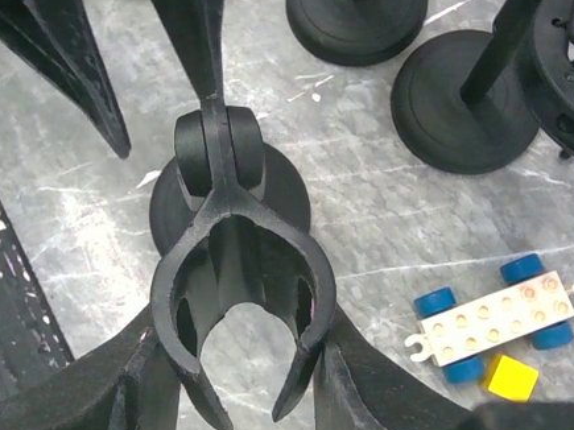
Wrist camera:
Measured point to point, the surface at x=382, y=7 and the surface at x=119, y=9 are 21.3 centimeters apart.
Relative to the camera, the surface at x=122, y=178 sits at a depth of 44.2 centimeters.
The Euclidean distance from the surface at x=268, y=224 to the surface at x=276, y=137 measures 33.1 centimeters.
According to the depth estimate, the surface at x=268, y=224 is 11.7 centimeters from the camera.
